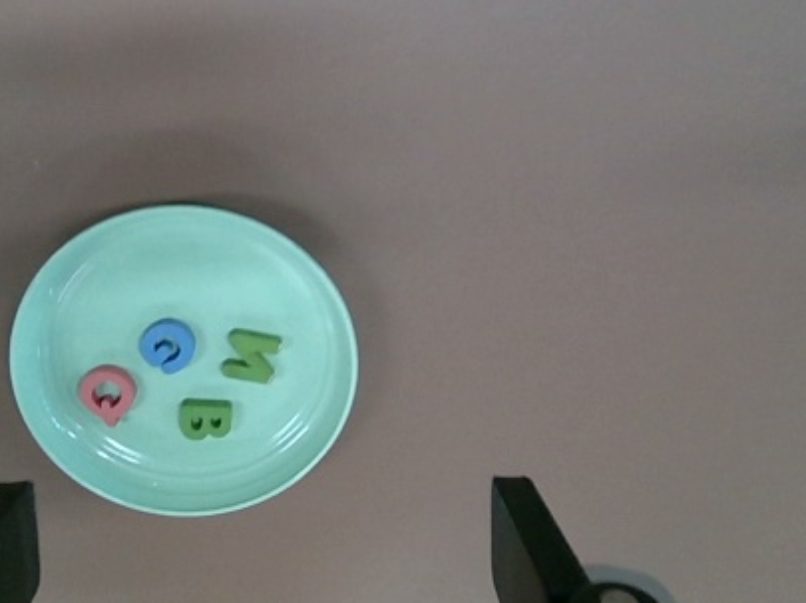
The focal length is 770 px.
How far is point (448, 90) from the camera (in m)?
0.43
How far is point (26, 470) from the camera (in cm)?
48.4
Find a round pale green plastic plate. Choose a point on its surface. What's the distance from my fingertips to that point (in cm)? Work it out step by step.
Where the fingertips would meet: pixel (264, 492), depth ≈ 16.4 cm
Round pale green plastic plate: pixel (215, 269), depth ≈ 44.8 cm
Forward = object depth − fingertip depth = 44.8 − 16.4 = 28.4 cm
Right of the fingertips ≈ -4.6 cm
Down from the fingertips ≈ -2.6 cm
Total distance = √(forward² + right² + down²) = √(28.4² + (-4.6)² + (-2.6)²) = 28.9 cm
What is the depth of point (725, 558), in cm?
53.0
